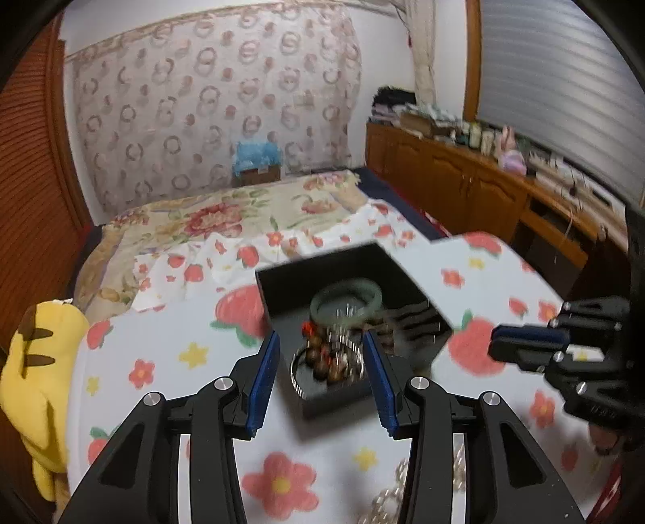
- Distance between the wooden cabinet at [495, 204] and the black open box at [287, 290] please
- 52.3 in
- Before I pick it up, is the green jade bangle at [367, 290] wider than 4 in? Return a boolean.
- false
